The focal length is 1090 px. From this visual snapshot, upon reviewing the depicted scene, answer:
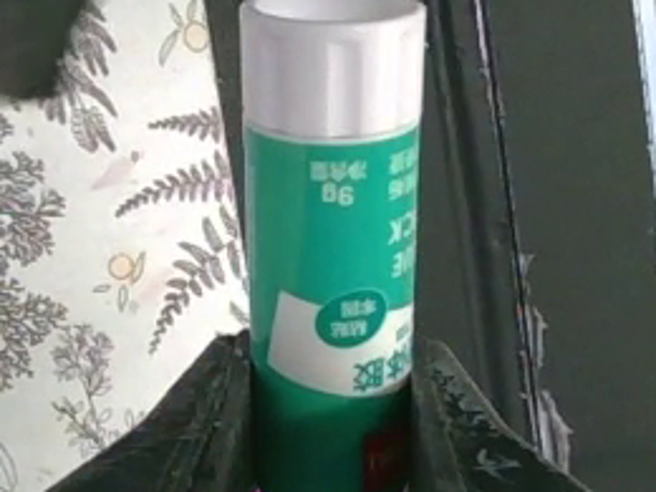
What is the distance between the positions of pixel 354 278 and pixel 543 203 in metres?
0.267

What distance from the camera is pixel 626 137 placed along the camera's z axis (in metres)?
0.381

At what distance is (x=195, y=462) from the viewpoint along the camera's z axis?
0.099m

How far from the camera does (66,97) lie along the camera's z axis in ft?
1.048

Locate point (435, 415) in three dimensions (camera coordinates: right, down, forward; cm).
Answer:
(1.1, 1.8, 11.4)

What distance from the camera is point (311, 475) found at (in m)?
0.127

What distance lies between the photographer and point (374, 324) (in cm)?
12.0

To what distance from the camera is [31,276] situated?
1.054ft

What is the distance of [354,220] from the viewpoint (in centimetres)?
11.3

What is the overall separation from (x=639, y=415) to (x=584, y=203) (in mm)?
82

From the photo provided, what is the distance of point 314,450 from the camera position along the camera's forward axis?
0.126 meters

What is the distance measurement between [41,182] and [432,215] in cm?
12.6

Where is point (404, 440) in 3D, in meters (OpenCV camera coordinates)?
(0.009, 0.023, 0.130)

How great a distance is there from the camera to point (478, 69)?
36.2 cm

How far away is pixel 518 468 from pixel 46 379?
0.251 meters

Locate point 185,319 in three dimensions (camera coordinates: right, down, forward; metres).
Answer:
(-0.044, 0.023, 0.338)
